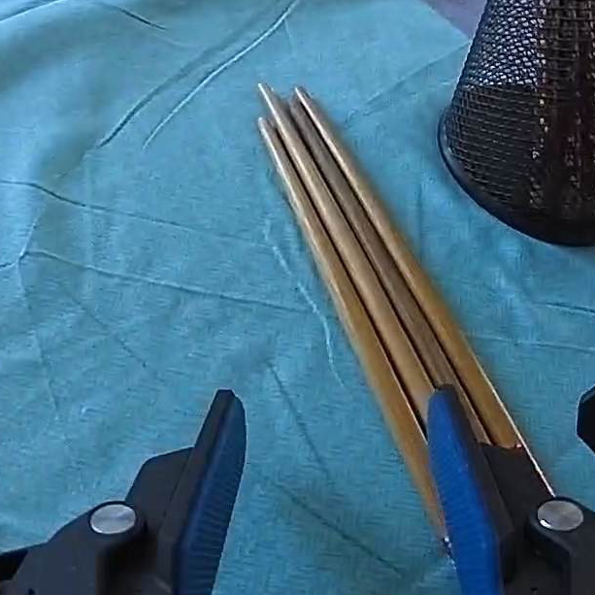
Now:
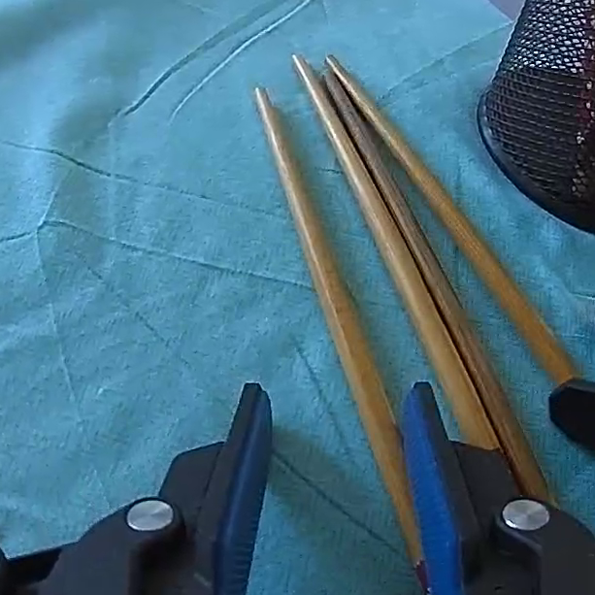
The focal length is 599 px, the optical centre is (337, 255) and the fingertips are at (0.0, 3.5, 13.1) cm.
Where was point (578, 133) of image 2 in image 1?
[533, 148]
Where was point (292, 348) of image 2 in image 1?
[262, 364]
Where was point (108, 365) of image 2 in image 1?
[89, 386]
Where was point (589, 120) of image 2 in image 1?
[543, 135]
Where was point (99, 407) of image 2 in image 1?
[83, 425]
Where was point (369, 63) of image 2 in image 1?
[332, 88]
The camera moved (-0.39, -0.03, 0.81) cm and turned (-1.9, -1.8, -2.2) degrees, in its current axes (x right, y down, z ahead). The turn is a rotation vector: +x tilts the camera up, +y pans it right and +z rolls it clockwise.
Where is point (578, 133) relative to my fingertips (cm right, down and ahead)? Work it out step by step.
Match in image 1: (533, 148)
Lens distortion: too large to triangulate
Depth by eye: about 16.1 cm
Right of the camera: about 7.0 cm
Down from the camera: about -3.5 cm
From the fingertips = (right, down, depth) - fingertips = (7.0, -3.5, 16.1) - (0.0, 3.5, 13.1) = (7.0, -7.0, 3.0) cm
Would closing now pinch that exact spot? no
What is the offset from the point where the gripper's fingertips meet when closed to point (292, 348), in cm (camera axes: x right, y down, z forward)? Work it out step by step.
Match in image 1: (262, 364)
Lens distortion: small
Without the rotation = (262, 364) rotated by (1.9, 1.8, 2.2) degrees = (278, 341)
Disparity in x = 278 - 292 = -14 px
Pixels from centre = 278 - 337 = -59 px
Depth = (focal length * move right - pixels from centre * move ahead) / disparity = (599 * (-0.39) - (-59) * 0.81) / (-14) = (-233.61 - (-47.79)) / (-14) = -185.82 / (-14) = 13.3 cm
Right of the camera = (x - centre x) * depth / focal length = (292 - 337) * 13.3 / 599 = -1.0 cm
Down from the camera = (y - centre y) * depth / focal length = (348 - 255) * 13.3 / 599 = 2.1 cm
From the fingertips = (right, down, depth) - fingertips = (-1.0, 2.1, 13.3) - (0.0, 3.5, 13.1) = (-1.0, -1.4, 0.2) cm
Would closing now pinch that exact spot? maybe
